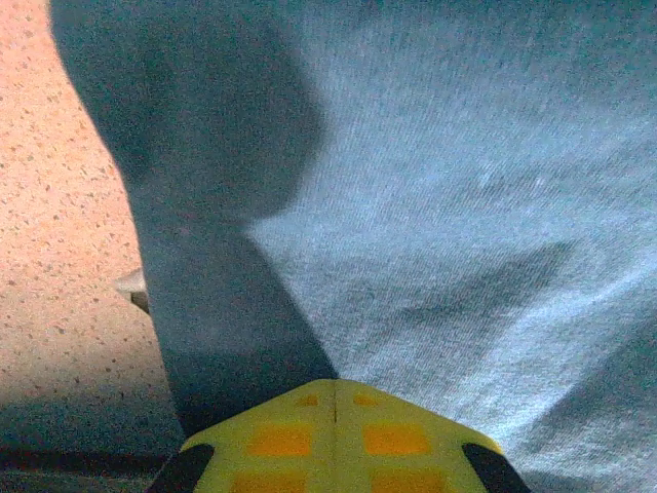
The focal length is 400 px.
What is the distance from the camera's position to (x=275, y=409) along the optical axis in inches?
2.99

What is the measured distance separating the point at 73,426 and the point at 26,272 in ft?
0.316

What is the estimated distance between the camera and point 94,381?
23.7 centimetres

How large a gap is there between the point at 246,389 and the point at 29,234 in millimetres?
215

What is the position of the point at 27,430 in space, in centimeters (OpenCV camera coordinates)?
(-18.1, 10.8, 23.8)

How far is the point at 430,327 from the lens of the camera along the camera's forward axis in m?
0.102

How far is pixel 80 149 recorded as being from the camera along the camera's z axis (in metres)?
0.236

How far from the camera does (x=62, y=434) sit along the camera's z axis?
9.36 inches

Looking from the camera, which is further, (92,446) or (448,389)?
(92,446)

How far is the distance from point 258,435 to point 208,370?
3.4cm

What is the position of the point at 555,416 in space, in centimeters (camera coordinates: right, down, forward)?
(6.5, 4.8, 11.5)

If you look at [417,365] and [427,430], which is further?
[417,365]

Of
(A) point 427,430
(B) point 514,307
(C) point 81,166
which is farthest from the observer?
(C) point 81,166

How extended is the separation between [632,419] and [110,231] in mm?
255

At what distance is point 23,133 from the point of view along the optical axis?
0.237 m

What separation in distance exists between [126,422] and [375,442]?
0.725 ft

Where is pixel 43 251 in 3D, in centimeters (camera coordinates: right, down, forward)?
(-17.1, 0.0, 23.7)

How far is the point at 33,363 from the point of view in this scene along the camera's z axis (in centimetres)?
23.8

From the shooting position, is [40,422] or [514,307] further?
[40,422]

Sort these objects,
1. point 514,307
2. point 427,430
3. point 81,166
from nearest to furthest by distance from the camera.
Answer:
point 427,430, point 514,307, point 81,166

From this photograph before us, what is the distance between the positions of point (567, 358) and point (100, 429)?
0.252m

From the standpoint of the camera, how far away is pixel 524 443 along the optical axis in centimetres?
12.2

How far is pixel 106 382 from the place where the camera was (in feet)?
0.776

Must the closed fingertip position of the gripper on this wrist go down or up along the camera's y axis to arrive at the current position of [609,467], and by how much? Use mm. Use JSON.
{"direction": "down", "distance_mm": 29}

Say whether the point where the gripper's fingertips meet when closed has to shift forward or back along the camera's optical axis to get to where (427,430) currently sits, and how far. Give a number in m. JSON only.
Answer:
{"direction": "back", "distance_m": 0.025}

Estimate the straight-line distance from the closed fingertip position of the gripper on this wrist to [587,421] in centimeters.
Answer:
7.7

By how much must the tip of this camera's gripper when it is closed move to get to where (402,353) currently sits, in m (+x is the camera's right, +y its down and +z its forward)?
(0.018, -0.008, 0.011)
